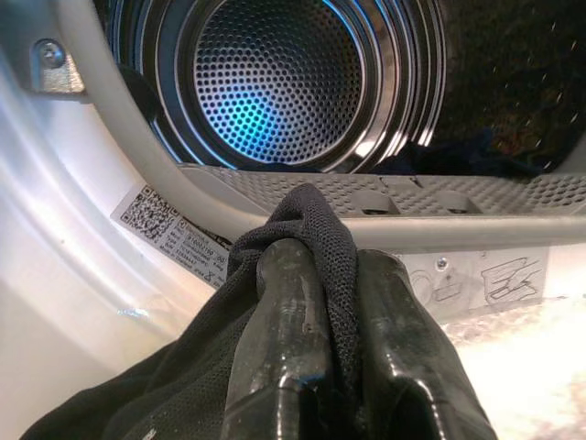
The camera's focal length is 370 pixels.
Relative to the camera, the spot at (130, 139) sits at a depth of 16.8 cm.
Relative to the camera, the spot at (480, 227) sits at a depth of 19.1 cm.
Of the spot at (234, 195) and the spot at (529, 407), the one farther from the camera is the spot at (529, 407).
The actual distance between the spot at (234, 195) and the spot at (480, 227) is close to 12.7 cm.
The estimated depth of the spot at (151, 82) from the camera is 65.3 cm.
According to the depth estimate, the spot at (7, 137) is 15.6 cm from the camera.
